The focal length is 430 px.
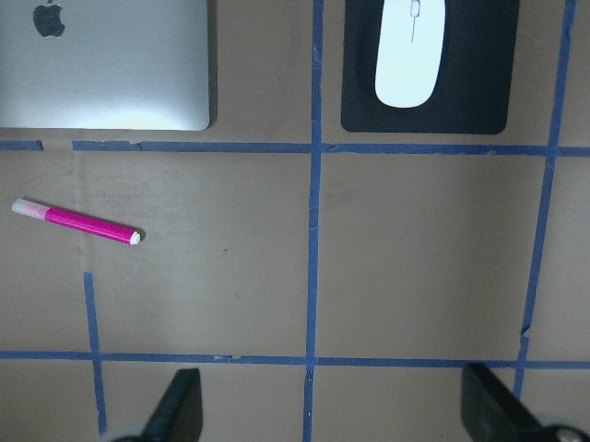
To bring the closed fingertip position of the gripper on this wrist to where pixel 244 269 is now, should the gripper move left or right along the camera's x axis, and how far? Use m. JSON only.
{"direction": "left", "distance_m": 0.072}

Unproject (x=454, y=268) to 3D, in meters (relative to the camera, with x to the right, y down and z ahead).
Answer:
(0.166, 0.054, 0.460)

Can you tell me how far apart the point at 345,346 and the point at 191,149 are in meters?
0.27

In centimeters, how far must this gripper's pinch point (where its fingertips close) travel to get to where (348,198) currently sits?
29.9

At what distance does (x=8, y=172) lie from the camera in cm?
44.4

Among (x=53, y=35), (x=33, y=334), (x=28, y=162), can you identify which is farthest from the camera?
(x=33, y=334)

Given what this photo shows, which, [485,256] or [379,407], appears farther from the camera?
[379,407]

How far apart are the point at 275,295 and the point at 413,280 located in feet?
0.50

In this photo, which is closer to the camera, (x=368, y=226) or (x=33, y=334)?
(x=368, y=226)

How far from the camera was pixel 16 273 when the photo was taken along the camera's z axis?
468 mm

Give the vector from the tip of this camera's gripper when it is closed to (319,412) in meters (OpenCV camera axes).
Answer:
(0.011, 0.170, 0.342)

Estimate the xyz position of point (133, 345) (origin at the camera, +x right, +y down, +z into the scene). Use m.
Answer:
(-0.191, 0.146, 0.486)

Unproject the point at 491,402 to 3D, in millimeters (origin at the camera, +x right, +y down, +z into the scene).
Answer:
(55, 53, 122)

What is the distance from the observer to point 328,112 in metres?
0.43

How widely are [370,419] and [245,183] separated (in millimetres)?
313

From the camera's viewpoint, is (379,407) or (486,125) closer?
(486,125)

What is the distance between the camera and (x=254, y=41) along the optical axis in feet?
1.35

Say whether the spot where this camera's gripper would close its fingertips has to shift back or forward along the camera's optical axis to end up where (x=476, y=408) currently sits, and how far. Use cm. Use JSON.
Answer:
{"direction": "back", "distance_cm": 2.6}

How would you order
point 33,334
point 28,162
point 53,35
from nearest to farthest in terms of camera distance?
point 53,35
point 28,162
point 33,334

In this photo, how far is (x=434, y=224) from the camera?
1.475 feet

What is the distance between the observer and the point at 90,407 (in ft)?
1.65

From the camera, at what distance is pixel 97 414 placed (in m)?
0.51

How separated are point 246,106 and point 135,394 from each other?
0.36 metres

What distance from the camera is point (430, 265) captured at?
46.0cm

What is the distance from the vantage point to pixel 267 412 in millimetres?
503

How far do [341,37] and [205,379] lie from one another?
0.40 metres

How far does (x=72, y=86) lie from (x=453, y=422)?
0.56 m
